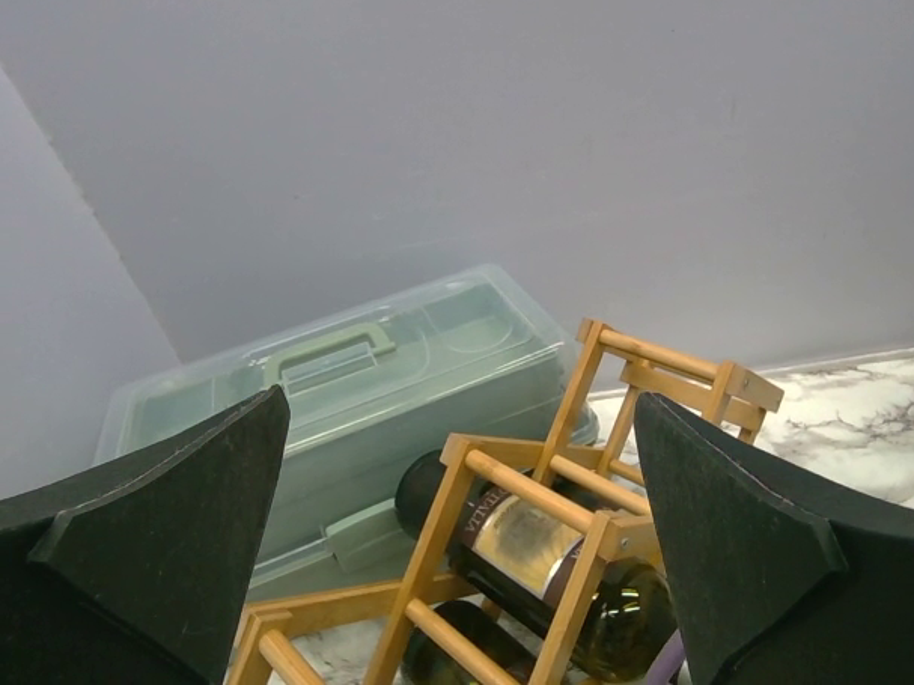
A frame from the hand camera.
hmm, the wine bottle located at (x=426, y=663)... left of my hand or right?
left
State whether the rack located at (x=731, y=395) appears left or right of the gripper.
right
What's the along-axis gap between the gripper tips and the rack located at (x=731, y=395)? A rough figure will do. Spell it out.
one hundred thirty-five millimetres
